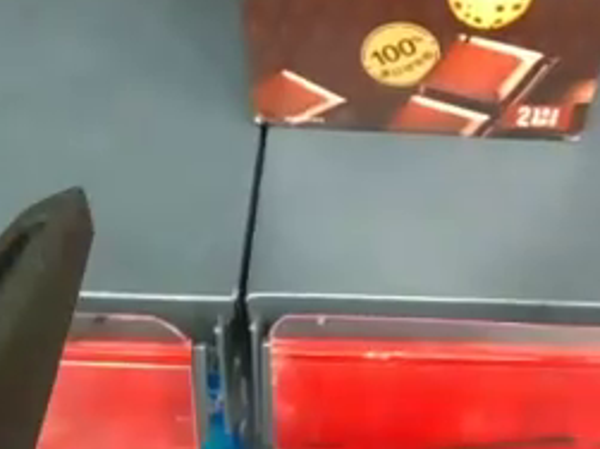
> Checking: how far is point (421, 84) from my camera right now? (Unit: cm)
Estimated at 21.1 cm.
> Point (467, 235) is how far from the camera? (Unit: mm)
It's 202 mm away.
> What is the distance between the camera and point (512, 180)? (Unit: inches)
Approximately 8.4 in.
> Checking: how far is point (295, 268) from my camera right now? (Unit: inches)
Estimated at 7.8 in.
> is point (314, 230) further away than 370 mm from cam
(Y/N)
N.
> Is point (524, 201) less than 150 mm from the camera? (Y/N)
N.
